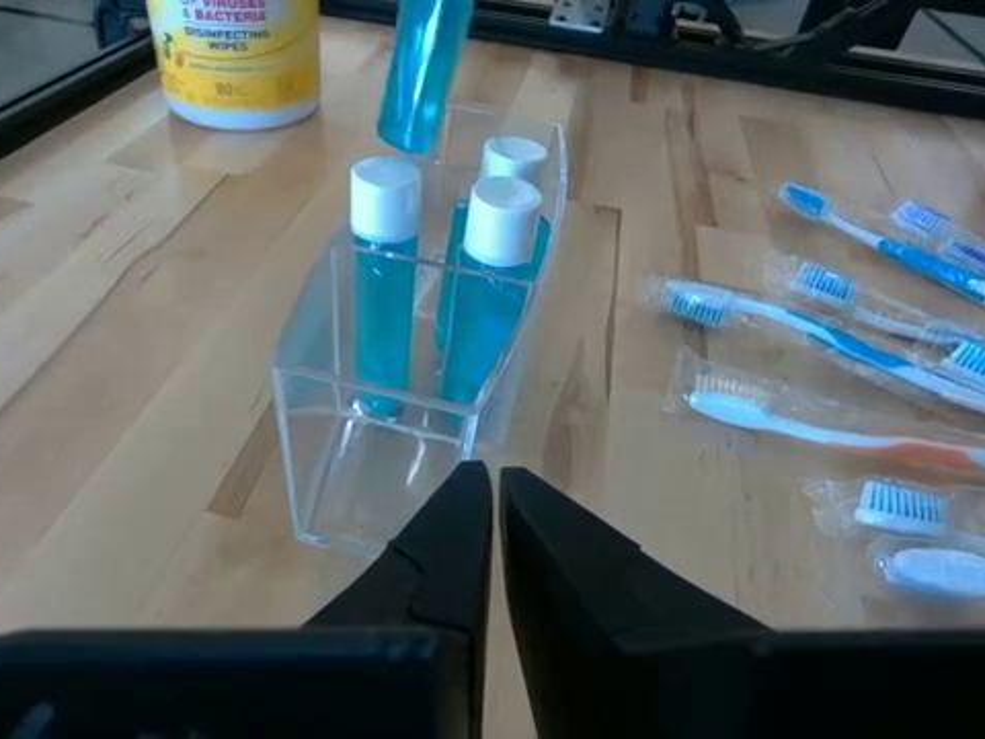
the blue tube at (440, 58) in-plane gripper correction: 0.4 inches left, then 3.0 inches up
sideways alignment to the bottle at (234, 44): 5.2 inches left
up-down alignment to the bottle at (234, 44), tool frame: 4.2 inches up
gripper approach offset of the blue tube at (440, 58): 4.8 inches
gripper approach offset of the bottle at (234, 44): 13.5 inches
